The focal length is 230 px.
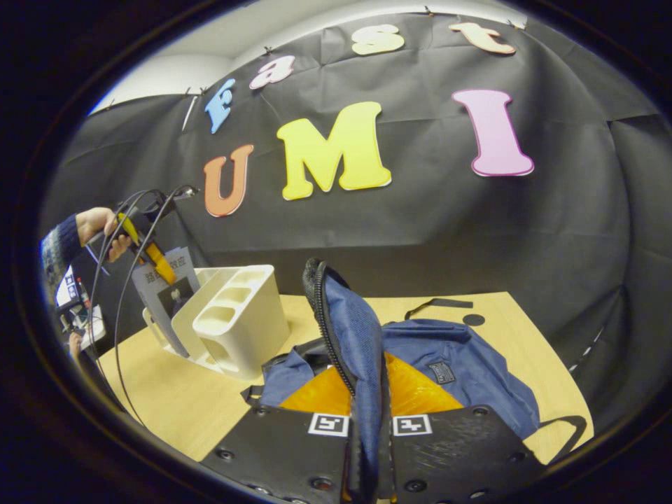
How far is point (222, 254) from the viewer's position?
0.88 metres

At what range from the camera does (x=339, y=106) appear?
574 millimetres

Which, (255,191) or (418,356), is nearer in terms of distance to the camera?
(418,356)

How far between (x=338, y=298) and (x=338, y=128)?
2.088ft

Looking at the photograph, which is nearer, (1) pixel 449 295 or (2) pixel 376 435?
(2) pixel 376 435

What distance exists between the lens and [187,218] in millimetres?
967

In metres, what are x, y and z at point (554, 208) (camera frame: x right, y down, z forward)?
(0.537, -0.149, 0.375)

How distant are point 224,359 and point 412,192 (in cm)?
58.8

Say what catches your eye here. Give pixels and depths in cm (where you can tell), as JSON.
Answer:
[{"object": "wooden desk", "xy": [190, 399]}, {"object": "grey book", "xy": [166, 294]}, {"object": "white bookshelf", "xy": [232, 318]}, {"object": "blue schoolbag", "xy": [463, 364], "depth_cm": 26.8}]

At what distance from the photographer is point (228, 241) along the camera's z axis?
0.85m

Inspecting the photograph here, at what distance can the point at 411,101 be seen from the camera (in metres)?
0.48

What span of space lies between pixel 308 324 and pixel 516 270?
1.906ft

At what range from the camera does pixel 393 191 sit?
55.9 centimetres

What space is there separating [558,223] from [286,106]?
36.74 inches

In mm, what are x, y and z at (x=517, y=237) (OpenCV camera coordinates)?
(454, -56, 451)

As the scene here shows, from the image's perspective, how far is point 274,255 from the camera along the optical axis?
761 millimetres

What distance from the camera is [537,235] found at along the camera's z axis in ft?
1.38

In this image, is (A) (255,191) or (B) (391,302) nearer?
(B) (391,302)
